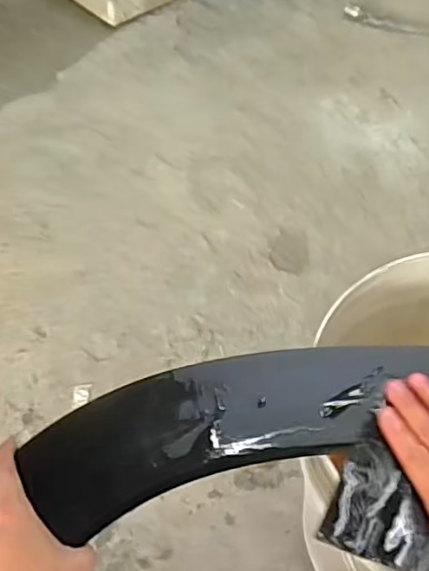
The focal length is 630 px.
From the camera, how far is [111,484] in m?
0.427

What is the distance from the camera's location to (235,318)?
3.189ft

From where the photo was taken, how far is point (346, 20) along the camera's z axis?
1.355m

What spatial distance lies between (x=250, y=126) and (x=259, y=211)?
0.716ft

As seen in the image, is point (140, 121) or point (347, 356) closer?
point (347, 356)

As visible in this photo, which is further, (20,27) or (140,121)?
(20,27)

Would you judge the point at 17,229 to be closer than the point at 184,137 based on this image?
Yes

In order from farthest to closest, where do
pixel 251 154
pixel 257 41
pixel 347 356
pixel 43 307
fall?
pixel 257 41, pixel 251 154, pixel 43 307, pixel 347 356

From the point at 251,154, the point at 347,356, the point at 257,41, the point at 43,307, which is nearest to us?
the point at 347,356

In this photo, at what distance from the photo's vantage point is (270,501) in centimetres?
79.0

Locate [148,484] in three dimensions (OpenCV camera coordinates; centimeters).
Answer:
(-4.5, 13.9, 42.6)

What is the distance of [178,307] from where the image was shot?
3.257ft

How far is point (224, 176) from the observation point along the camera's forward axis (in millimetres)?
1126

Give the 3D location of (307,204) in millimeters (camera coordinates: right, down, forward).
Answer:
(163, -134, 1091)

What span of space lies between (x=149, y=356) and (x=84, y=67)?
0.693m

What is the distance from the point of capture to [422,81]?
123.3cm

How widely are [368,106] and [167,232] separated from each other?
0.471 meters

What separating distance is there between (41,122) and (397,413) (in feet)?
3.380

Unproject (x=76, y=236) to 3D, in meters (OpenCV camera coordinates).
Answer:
(-0.224, -0.075, 1.082)

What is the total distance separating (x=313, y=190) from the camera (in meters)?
1.107

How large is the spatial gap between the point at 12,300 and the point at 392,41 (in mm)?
891

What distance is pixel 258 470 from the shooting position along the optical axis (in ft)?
2.658

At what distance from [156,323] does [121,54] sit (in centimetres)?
65.3
